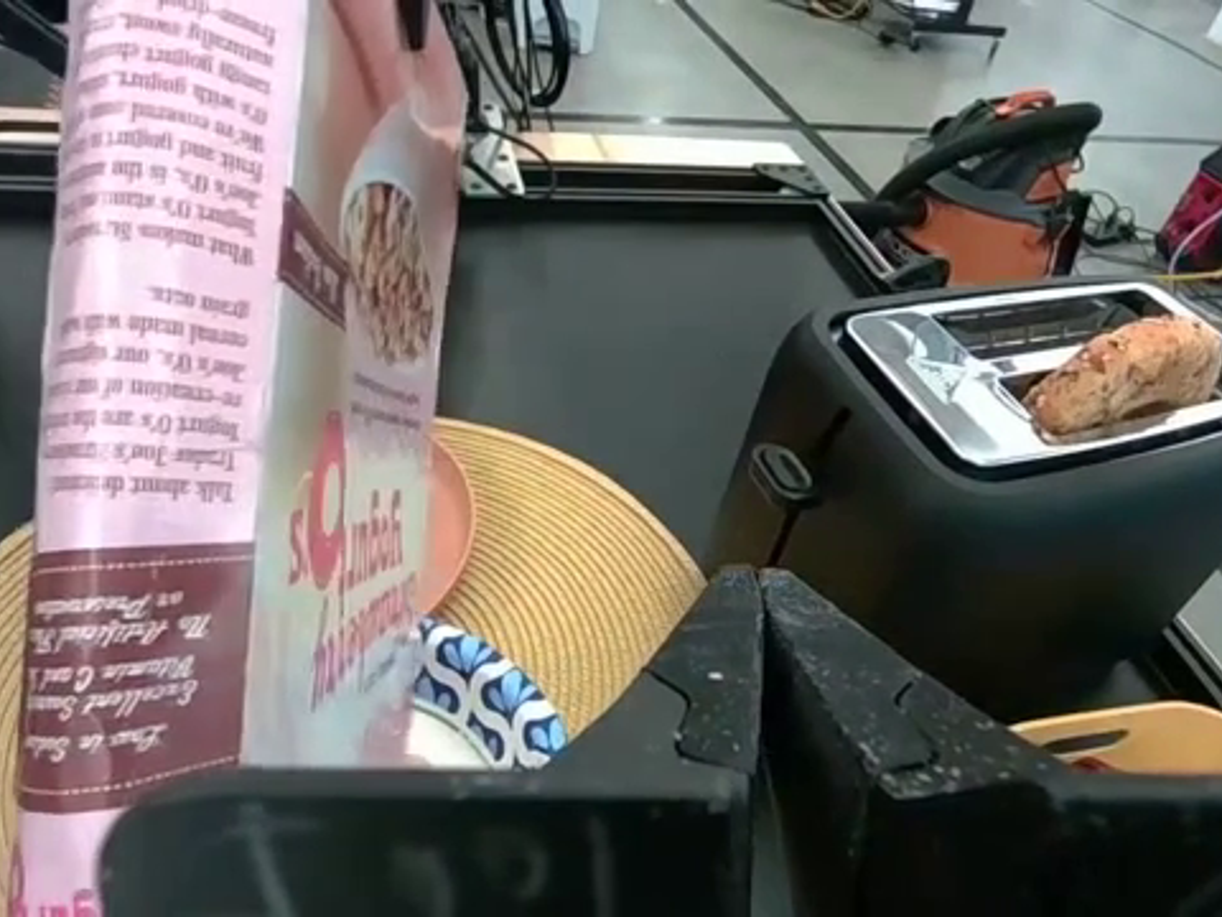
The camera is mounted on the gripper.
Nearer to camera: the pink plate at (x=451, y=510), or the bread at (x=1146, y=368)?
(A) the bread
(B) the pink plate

(A)

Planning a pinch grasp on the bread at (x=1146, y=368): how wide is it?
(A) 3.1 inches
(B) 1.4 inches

(B)

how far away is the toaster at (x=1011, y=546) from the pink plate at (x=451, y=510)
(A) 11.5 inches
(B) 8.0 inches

(A)

